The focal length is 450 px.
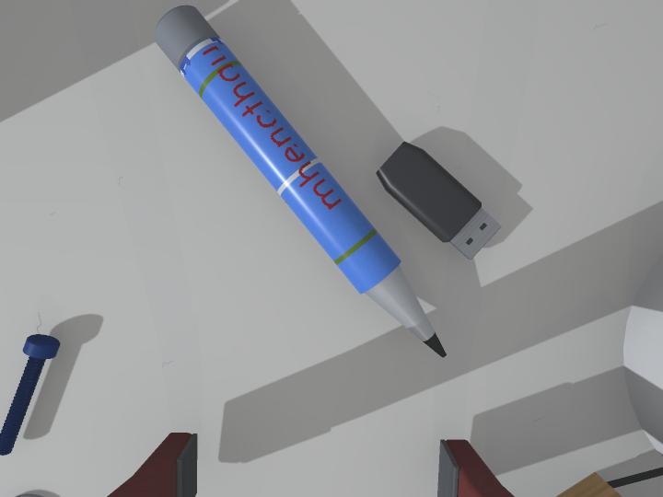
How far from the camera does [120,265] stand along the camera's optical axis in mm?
149

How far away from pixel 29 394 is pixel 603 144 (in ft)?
0.658

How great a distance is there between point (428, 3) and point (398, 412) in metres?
0.133

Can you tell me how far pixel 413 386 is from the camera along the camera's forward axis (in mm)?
148

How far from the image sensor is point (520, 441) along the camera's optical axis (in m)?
0.148

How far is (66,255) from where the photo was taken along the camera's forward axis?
149 mm

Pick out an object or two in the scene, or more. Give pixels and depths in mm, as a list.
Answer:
- marker [291,167]: 131 mm
- bolt [27,387]: 143 mm
- plug [436,199]: 138 mm

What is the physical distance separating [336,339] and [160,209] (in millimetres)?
72

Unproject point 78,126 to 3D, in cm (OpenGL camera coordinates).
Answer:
(-8.3, 4.0, -14.8)

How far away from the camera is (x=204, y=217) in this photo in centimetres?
14.8

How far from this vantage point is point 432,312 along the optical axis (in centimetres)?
14.8

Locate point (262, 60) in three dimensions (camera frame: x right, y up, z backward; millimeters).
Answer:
(-22, 61, -147)

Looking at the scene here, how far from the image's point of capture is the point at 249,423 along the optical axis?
149mm

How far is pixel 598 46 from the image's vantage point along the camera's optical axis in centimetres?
14.5

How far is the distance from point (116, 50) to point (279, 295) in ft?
0.315
